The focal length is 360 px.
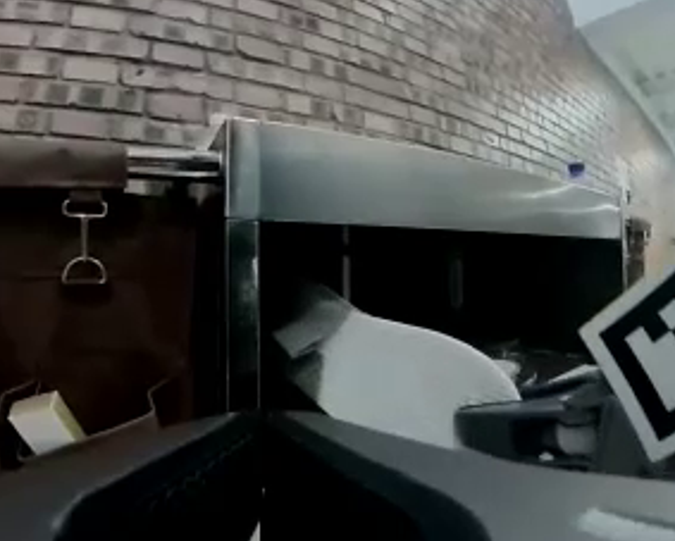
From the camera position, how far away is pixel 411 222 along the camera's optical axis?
0.328 m

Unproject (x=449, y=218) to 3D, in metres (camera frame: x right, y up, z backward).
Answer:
(0.111, 0.050, -0.354)

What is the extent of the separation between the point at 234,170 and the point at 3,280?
186mm

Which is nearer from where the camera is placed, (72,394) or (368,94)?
(72,394)

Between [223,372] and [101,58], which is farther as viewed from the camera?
[101,58]

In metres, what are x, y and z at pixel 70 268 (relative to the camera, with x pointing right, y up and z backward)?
(-0.182, -0.001, -0.204)

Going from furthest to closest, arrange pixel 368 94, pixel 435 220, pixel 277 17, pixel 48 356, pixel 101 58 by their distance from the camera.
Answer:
1. pixel 368 94
2. pixel 277 17
3. pixel 101 58
4. pixel 435 220
5. pixel 48 356

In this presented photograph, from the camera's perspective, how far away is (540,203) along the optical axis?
0.446 metres

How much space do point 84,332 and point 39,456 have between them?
0.093 metres

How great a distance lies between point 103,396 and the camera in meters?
0.230

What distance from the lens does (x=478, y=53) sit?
1.255 m

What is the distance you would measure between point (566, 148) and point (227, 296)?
2009 mm

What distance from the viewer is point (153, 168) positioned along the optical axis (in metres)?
0.226

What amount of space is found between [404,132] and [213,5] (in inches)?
24.02

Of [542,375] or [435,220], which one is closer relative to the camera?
[435,220]

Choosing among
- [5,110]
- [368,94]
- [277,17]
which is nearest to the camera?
[5,110]

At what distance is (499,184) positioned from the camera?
397 millimetres

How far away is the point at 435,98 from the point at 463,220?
89.3cm

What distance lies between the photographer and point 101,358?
228 millimetres

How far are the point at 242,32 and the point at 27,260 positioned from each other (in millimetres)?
758

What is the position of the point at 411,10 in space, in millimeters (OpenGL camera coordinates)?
(280, 856, -1045)

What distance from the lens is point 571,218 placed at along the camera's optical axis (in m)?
0.494

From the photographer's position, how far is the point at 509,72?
1389mm
